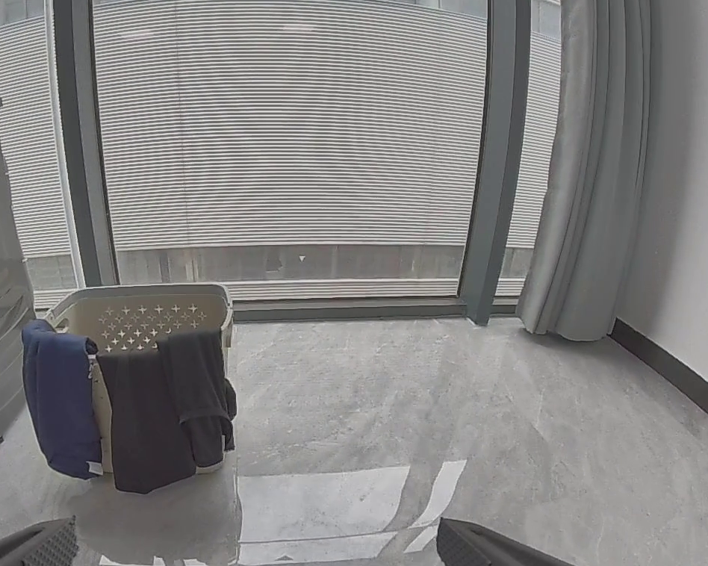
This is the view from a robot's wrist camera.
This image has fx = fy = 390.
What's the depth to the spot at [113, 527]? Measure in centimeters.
54.0 centimeters.

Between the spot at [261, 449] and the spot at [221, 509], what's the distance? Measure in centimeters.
19.0 centimeters.

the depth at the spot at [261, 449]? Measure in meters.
0.817 meters.

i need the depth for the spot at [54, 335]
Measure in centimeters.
51.4 centimeters.

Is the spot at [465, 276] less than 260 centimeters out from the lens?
Yes.

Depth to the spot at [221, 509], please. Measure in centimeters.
64.1 centimeters.

